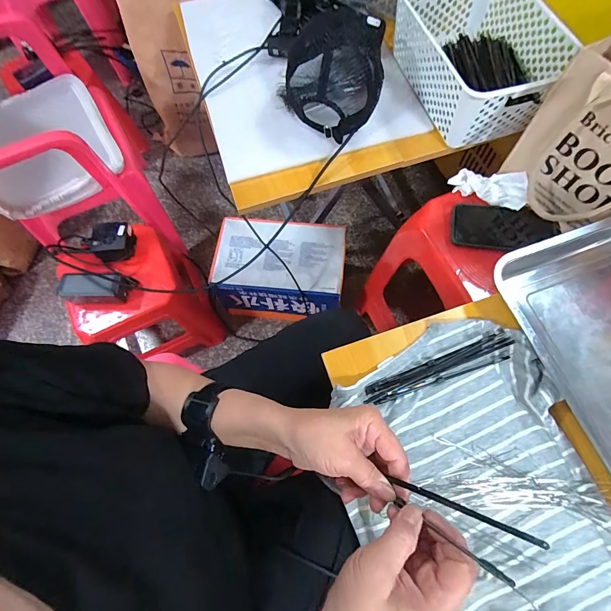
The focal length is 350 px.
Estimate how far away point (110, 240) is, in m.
0.78
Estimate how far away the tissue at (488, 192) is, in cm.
59.3
